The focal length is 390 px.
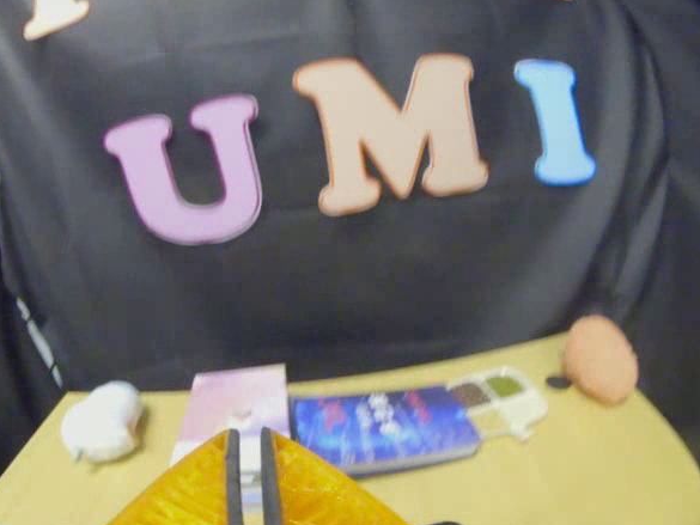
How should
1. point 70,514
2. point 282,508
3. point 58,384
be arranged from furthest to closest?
point 58,384
point 70,514
point 282,508

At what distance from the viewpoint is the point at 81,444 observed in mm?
446

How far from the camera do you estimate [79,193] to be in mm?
728

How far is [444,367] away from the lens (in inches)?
30.44

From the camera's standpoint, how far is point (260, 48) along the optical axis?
67.4 centimetres

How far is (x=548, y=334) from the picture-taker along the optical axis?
91.5 centimetres

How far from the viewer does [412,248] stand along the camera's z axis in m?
0.84

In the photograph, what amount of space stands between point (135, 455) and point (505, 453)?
0.62 m

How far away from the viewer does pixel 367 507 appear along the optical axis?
3.36 inches

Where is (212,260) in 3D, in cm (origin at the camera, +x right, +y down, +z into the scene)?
(-29.2, -0.8, 80.2)

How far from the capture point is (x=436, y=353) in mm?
913

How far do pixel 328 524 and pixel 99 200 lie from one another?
89.7 cm

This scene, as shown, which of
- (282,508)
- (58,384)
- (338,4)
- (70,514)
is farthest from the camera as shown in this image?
(58,384)

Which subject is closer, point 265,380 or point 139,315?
point 265,380

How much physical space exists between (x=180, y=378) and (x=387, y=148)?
0.78 m

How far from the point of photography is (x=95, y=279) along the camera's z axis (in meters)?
0.78

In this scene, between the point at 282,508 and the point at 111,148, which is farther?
the point at 111,148

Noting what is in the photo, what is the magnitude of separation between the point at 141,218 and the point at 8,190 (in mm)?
387

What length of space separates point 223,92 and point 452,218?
1.830 feet

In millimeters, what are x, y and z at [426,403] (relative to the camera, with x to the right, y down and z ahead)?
(133, 253, 589)

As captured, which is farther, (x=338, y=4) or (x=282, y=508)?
(x=338, y=4)

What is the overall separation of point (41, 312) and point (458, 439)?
3.239 ft

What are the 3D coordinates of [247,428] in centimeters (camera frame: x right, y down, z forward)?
(-13.2, 26.3, 48.1)
